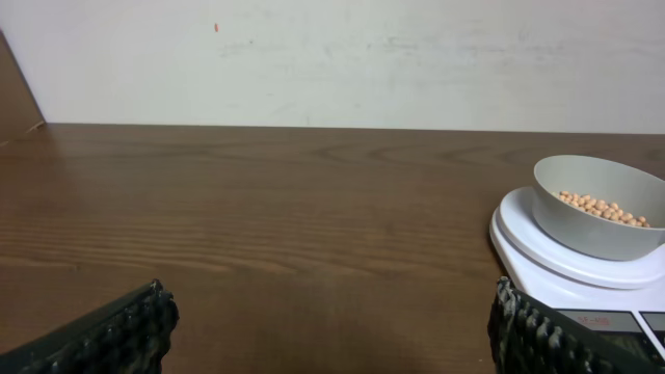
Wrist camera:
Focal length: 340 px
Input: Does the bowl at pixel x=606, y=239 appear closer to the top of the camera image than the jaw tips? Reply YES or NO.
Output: YES.
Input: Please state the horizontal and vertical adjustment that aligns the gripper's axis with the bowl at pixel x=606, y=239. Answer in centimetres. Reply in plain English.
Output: Move the gripper 22 centimeters right and 8 centimeters down.
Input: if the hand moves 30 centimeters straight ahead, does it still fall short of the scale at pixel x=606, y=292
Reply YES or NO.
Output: NO
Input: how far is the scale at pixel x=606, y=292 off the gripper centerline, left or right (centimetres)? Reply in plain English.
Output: For the scale at pixel x=606, y=292: 22 centimeters right.
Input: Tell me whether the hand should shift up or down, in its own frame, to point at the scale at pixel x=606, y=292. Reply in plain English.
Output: It's down in the gripper's frame.
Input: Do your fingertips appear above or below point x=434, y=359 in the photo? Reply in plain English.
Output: In the photo, the fingertips are above point x=434, y=359.
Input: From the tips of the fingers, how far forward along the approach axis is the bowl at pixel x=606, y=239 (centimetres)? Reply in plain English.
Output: 15 centimeters from the fingertips.
